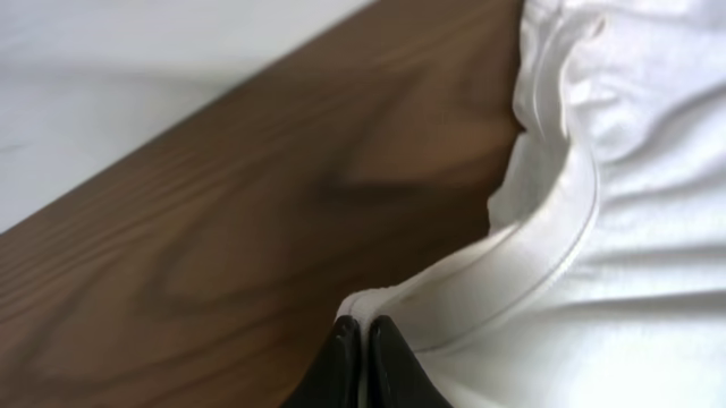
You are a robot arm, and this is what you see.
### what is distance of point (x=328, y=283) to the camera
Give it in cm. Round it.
18 cm

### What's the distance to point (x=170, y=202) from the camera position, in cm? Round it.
22 cm

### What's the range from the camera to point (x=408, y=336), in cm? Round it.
17 cm

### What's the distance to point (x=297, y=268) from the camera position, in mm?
190 mm

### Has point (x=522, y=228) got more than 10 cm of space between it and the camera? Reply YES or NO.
YES

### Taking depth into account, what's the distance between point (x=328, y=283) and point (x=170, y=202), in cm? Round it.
11 cm

